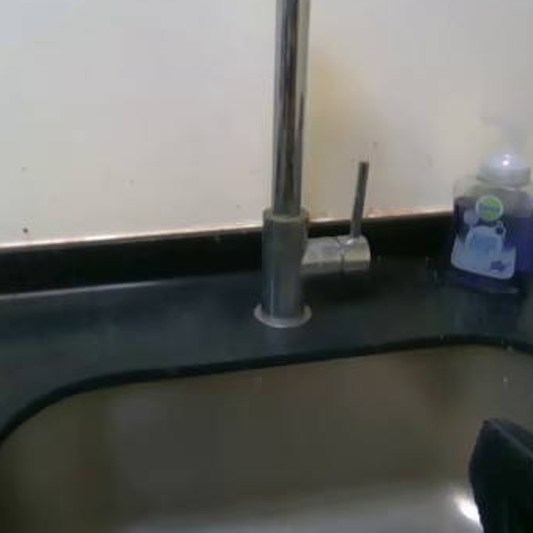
Question: Rotate the picture 90 degrees clockwise: which edge, top or bottom, is the soap bottle near column 502, row 202 now closer to?
Answer: Bottom.

Question: Two claims: the faucet near column 298, row 256 is to the left of the soap bottle near column 502, row 202, or the faucet near column 298, row 256 is to the right of the soap bottle near column 502, row 202, from the camera's view. Which direction appears in the false claim: right or left?
Answer: Right.

